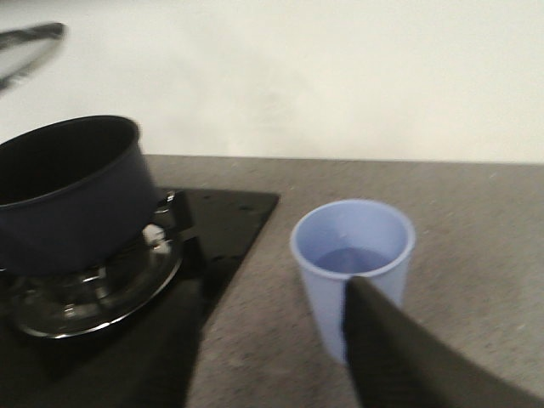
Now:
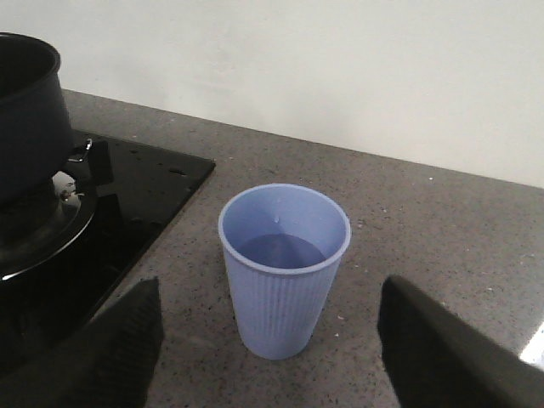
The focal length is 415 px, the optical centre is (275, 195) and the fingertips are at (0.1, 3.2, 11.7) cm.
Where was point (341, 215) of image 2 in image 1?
[401, 219]
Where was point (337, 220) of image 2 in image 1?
[399, 224]
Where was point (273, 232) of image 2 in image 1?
[341, 246]
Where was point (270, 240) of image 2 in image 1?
[340, 255]
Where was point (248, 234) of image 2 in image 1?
[320, 251]
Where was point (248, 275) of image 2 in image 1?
[325, 286]
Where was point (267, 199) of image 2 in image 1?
[331, 216]
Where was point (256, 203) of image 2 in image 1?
[322, 221]
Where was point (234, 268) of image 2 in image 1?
[311, 282]
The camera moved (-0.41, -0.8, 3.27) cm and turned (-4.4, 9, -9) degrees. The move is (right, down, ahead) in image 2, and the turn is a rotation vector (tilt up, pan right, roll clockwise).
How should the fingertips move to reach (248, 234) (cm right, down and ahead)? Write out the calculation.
Match in image 1: (320, 251)
Lens distortion: small
Corrected for the turn = (320, 251) rotated by (4.4, -9, 9) degrees = (248, 220)
Shift in y = 220 - 234 = -14 px
Pixels from centre = 220 - 195 = 25 px
Depth = (focal length * move down - pixels from centre * move ahead) / shift = (415 * (-0.8) - 25 * 3.27) / (-14) = (-332 - 81.75) / (-14) = -413.75 / (-14) = 29.6 cm
Right of the camera = (x - centre x) * depth / focal length = (248 - 275) * 29.6 / 415 = -1.9 cm
Down from the camera = (y - centre y) * depth / focal length = (234 - 195) * 29.6 / 415 = 2.8 cm
From the fingertips = (right, down, depth) - fingertips = (-1.9, 2.8, 29.6) - (0.1, 3.2, 11.7) = (-2.0, -0.4, 17.9) cm
Would the fingertips close on that exact spot? no
